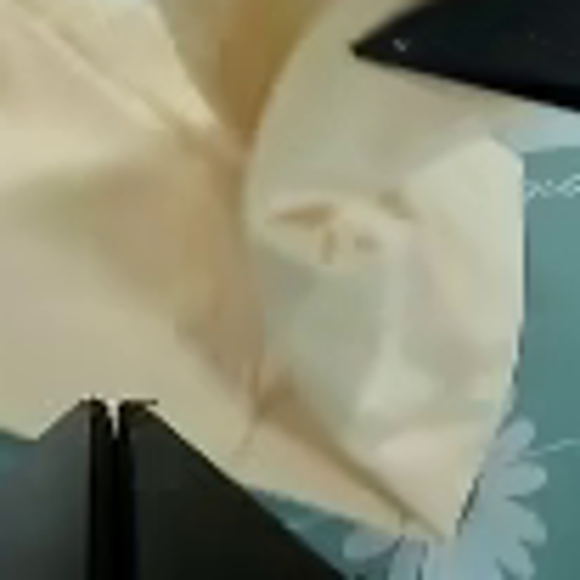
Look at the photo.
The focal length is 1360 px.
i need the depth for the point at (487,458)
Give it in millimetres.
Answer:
approx. 585 millimetres
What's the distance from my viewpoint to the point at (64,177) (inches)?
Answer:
approx. 19.1 inches
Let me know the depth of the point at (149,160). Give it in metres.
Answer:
approx. 0.505 metres
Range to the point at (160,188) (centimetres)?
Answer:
approx. 50.6 centimetres
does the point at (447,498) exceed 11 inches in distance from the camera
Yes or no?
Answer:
yes
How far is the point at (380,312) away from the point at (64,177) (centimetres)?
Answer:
approx. 14.4 centimetres
